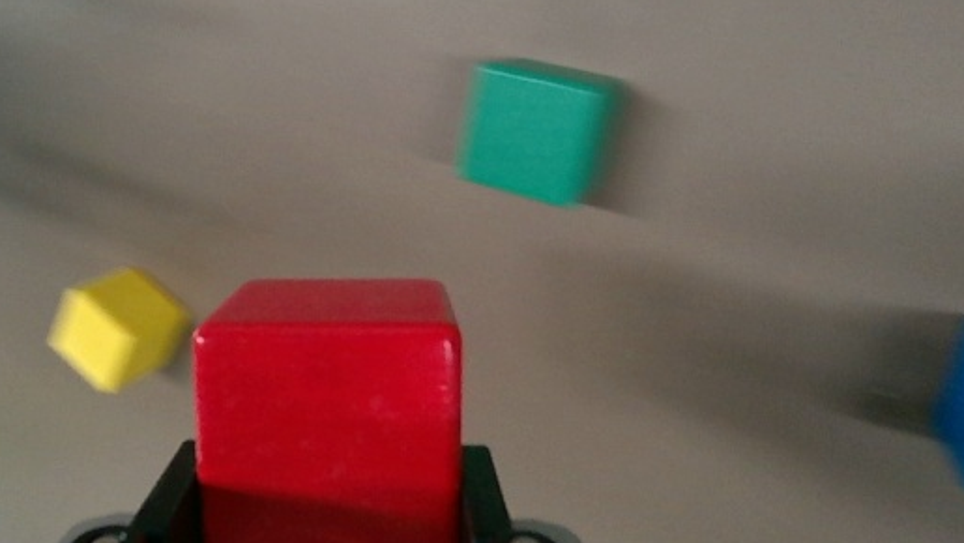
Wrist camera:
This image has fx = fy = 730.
Counting pixel columns from the left edge, does the yellow cube at column 118, row 328 come after the middle column?
a) no b) yes
Answer: a)
Assuming the yellow cube at column 118, row 328 and the red block at column 328, row 377 were identical in real size, which would cover more pixels, the red block at column 328, row 377 or the yellow cube at column 118, row 328?
a) the yellow cube b) the red block
Answer: b)
If the arm swaps the places of the red block at column 328, row 377 and the yellow cube at column 118, row 328, which way does the yellow cube at column 118, row 328 travel in the image, right or left?
a) left b) right
Answer: b)
